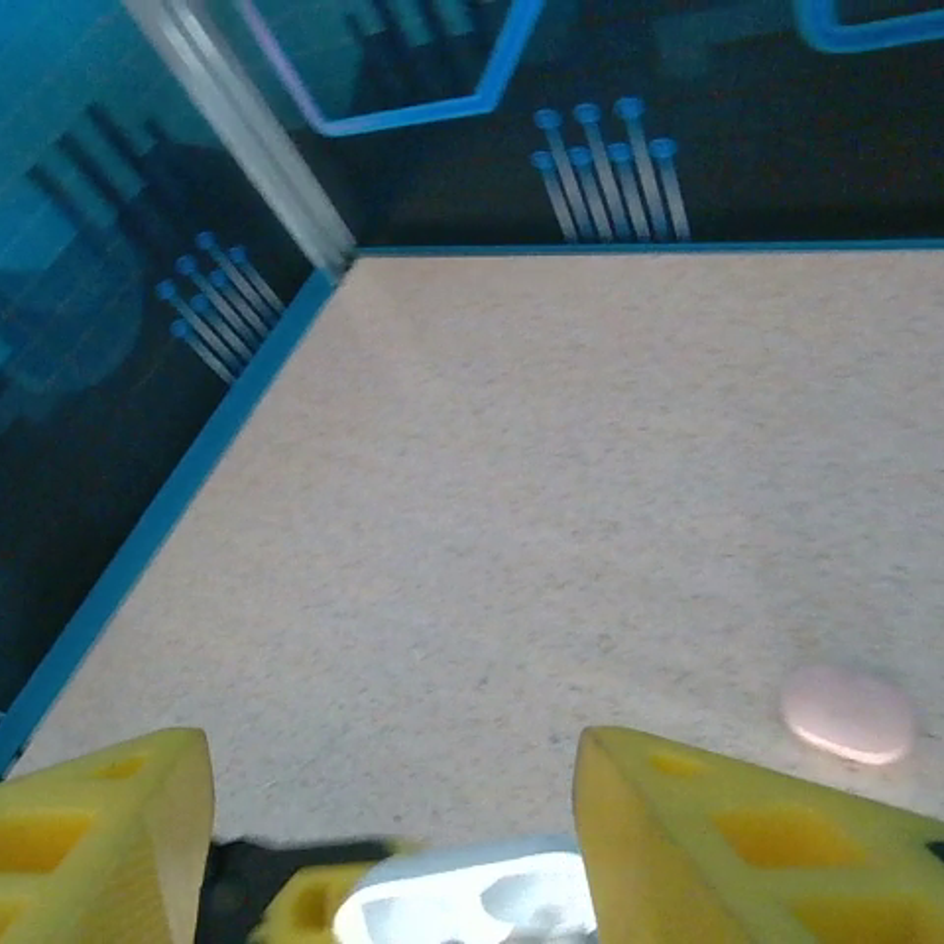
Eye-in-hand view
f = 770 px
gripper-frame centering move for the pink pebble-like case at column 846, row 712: right: 9.2 inches / down: 8.1 inches
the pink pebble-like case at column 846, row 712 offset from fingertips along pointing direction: 8.9 inches
